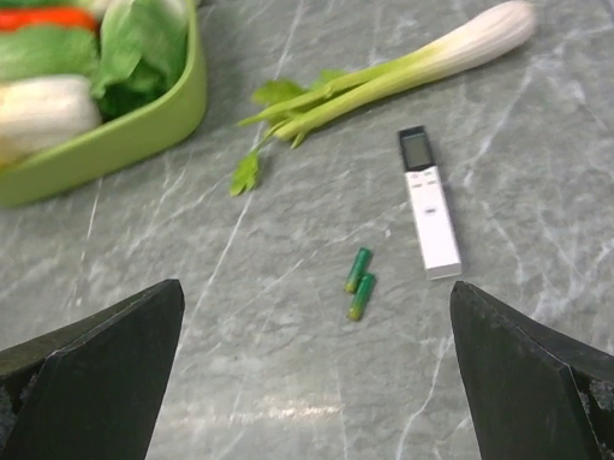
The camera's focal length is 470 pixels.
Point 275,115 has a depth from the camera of 20 in.
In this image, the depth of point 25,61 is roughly 21 in.
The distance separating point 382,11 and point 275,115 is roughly 8 in.
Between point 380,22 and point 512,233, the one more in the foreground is point 512,233.
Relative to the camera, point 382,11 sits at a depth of 23 in.
